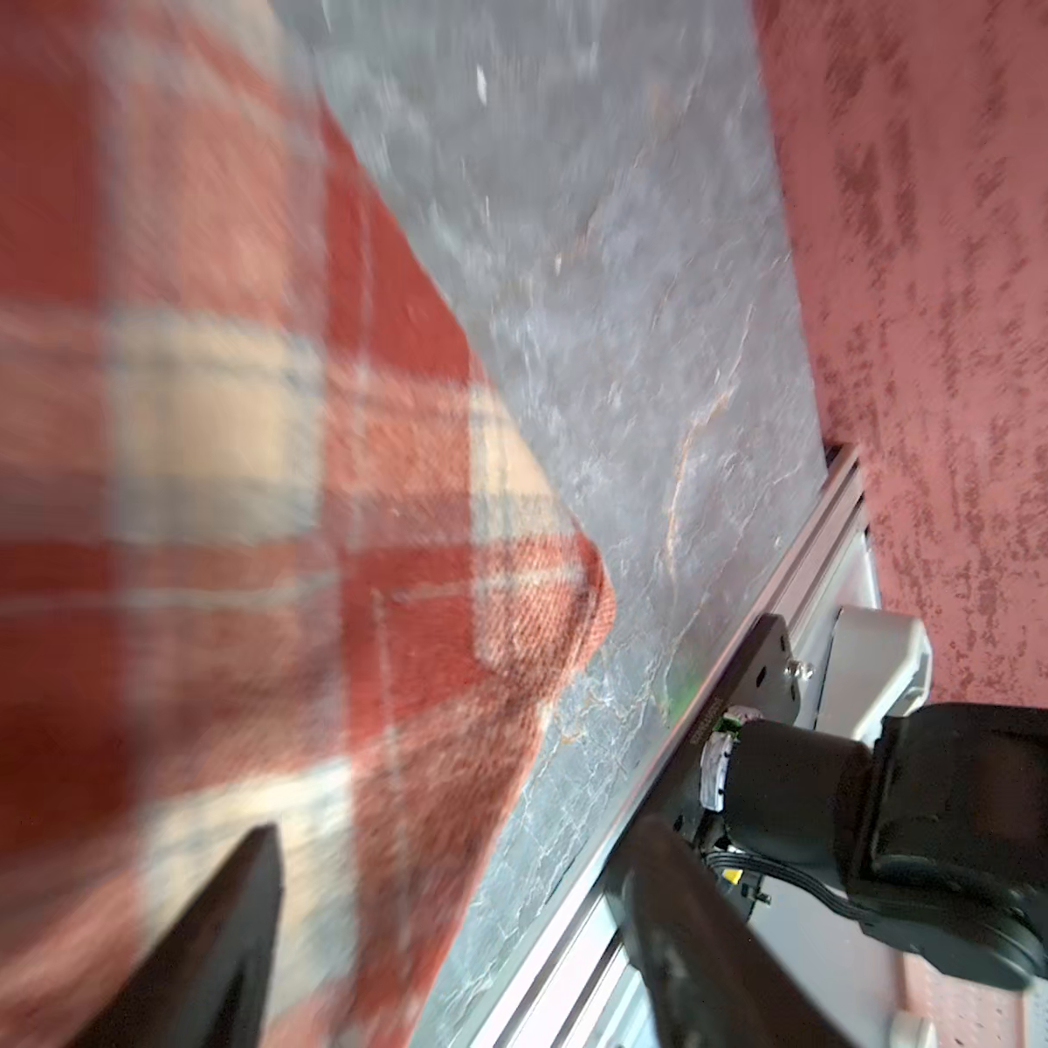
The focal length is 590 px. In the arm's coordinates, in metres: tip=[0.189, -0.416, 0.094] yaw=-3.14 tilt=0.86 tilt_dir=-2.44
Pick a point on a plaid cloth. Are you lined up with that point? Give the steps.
Plaid cloth: pixel (110, 558)
Where the gripper would land if lowered vertically: (310, 777)
Error right in the image: about -0.037 m
Error up in the image: about 0.045 m
Image right, in the arm's axes = (cos(yaw), sin(yaw)) = (cos(-3.14), sin(-3.14)) = (-1.000, -0.002)
Image up, in the arm's axes = (-sin(yaw), cos(yaw)) = (0.002, -1.000)
Move = error right * image right + error up * image up = -0.037 * (-1.000, -0.002) + 0.045 * (0.002, -1.000) = (0.037, -0.045) m
Goal = tip + move = (0.189, -0.416) + (0.037, -0.045) = (0.226, -0.461) m
Distance to move = sqrt(0.037^2 + (-0.045)^2) = 0.058 m
Lined up (within 0.02 m)? 0.058 >= 0.02, so no
